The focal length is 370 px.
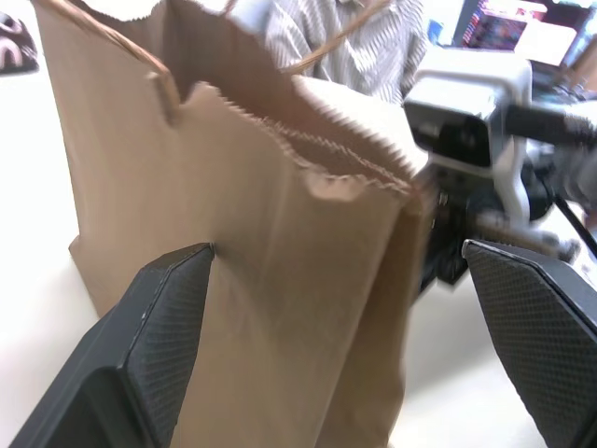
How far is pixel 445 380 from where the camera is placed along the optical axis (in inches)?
8.99

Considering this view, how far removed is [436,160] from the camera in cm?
17.9

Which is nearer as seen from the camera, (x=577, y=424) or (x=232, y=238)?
(x=577, y=424)

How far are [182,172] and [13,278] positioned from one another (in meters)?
0.206

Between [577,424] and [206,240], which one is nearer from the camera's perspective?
[577,424]

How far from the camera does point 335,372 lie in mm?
88

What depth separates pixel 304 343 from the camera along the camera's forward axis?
0.092 meters

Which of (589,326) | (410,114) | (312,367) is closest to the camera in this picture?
(589,326)

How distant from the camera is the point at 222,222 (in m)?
0.099

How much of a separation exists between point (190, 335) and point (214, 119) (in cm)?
5.0

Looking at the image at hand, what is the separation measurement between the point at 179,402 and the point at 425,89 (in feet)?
0.488

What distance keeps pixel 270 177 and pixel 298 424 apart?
2.72 inches

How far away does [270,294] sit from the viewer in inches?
3.67

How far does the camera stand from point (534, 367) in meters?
0.072

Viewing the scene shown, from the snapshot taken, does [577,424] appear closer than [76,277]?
Yes

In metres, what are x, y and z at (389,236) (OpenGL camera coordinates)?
(0.018, -0.002, -0.071)

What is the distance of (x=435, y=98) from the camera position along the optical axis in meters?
0.152

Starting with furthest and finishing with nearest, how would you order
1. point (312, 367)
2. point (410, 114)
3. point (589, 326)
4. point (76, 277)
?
point (76, 277) > point (410, 114) > point (312, 367) > point (589, 326)

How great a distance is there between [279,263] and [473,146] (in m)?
0.109

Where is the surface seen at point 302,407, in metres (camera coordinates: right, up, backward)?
(0.002, -0.049, -0.099)

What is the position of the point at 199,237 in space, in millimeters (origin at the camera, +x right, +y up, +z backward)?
(-28, -3, -106)

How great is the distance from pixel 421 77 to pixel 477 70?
2.4cm

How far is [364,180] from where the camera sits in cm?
7.0
